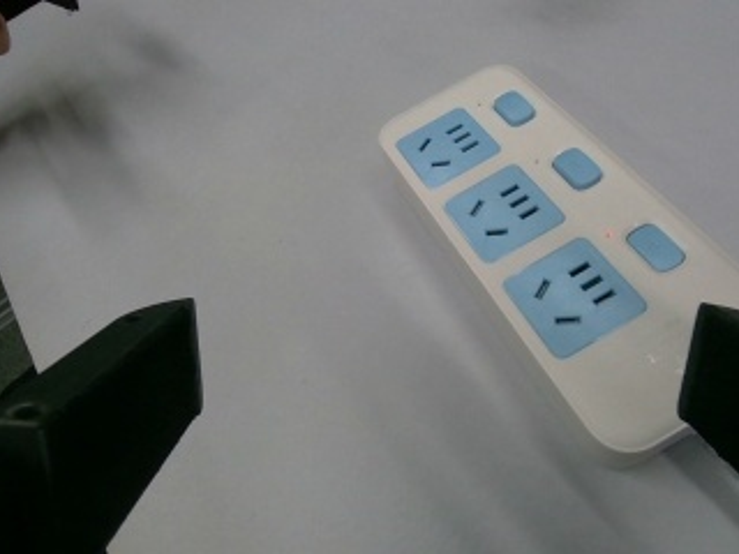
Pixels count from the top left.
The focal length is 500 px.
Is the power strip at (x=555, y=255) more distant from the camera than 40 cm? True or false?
false
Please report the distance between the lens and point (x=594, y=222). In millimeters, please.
172 mm or so.
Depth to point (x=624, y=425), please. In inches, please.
I'd say 5.5 in.
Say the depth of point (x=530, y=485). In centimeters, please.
It's 16.4 cm away.
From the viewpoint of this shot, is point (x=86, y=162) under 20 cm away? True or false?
false
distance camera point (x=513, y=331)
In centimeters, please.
Depth: 16.5 cm.
